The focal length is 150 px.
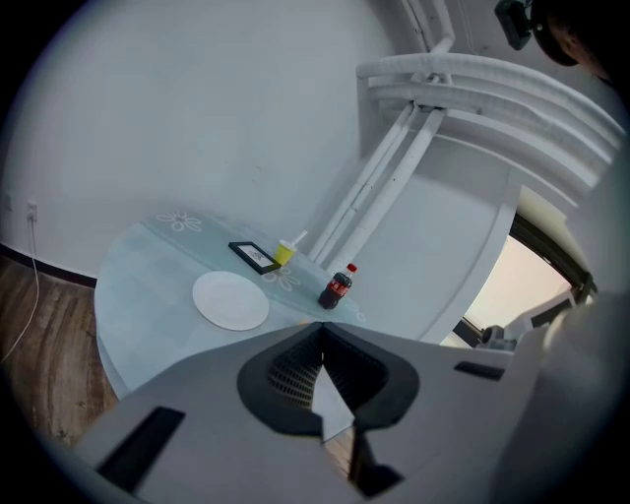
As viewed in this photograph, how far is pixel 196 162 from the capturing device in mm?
514

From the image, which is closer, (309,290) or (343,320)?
(343,320)

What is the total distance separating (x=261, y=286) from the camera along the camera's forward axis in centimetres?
36.1

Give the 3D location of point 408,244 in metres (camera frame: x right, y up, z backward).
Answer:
(0.515, 0.031, -0.758)

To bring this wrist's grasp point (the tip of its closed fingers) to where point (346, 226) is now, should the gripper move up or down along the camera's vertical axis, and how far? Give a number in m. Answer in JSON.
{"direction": "up", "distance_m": 0.180}

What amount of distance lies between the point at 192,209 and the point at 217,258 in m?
0.497

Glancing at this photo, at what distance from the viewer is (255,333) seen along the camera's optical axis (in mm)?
230

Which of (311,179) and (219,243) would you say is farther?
(311,179)

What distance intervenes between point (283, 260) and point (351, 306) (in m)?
0.324

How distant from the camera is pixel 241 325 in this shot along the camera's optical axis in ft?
0.728

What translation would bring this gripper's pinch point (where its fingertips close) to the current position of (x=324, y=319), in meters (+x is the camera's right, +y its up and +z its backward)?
(0.015, -0.138, -0.278)

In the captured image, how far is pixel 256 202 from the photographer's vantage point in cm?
80.5

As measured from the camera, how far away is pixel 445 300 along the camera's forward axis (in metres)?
0.581

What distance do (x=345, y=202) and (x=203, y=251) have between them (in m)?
0.728

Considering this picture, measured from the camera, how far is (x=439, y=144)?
0.709 m

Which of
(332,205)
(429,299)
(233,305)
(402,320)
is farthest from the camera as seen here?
(332,205)

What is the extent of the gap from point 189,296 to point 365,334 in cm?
27.8

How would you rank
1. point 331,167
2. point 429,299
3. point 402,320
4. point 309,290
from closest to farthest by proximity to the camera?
point 309,290 → point 429,299 → point 402,320 → point 331,167

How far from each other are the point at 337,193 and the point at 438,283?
92.5 cm

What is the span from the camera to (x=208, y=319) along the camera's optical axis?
0.627 feet

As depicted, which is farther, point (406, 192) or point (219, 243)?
point (406, 192)

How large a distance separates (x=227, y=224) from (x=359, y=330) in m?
0.641

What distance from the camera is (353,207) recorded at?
2.575 feet

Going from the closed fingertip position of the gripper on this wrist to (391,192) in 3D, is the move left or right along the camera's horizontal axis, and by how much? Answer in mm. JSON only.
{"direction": "right", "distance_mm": 369}

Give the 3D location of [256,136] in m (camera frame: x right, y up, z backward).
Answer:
(-0.299, 0.572, -0.610)

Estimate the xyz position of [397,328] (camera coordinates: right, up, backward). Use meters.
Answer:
(0.437, -0.423, -0.692)

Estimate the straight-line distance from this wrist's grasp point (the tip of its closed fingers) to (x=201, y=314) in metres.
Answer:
0.216
